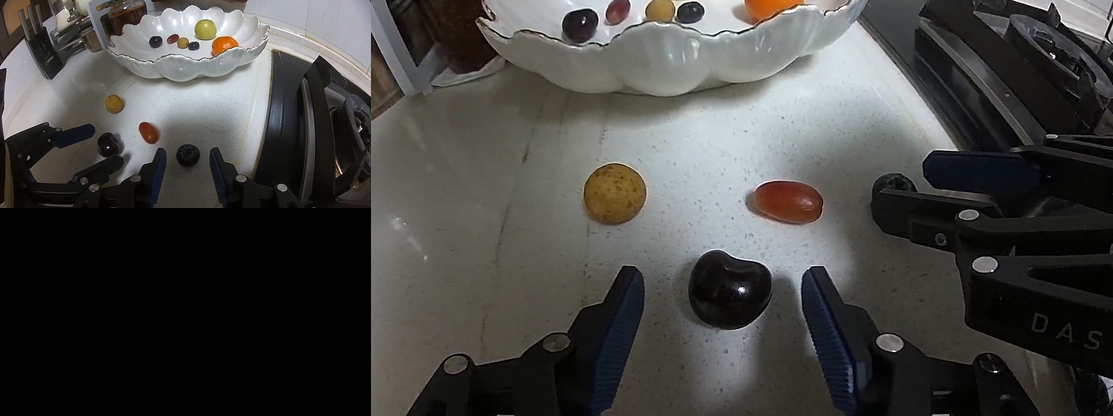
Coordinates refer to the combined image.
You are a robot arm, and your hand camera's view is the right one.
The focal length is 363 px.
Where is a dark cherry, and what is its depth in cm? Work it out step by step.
Pixel: (731, 290)
Edges: (689, 280), (768, 306)
Span in pixels = sqrt((768 - 689)^2 + (306 - 280)^2) = 83 px
Actual span ≈ 2.8 cm
Depth = focal length * actual span / span in pixels = 363 * 2.8 / 83 = 12.2 cm
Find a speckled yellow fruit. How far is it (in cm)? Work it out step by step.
Pixel: (614, 192)
Edges: (583, 193), (647, 193)
Span in pixels = 647 - 583 = 64 px
Actual span ≈ 2.8 cm
Depth = focal length * actual span / span in pixels = 363 * 2.8 / 64 = 15.9 cm
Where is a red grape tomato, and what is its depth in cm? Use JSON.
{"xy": [790, 201], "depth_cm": 15.0}
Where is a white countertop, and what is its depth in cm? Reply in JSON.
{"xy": [432, 252], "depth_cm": 14.8}
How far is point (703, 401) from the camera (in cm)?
11.0
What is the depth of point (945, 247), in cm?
10.3
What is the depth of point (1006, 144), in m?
0.180
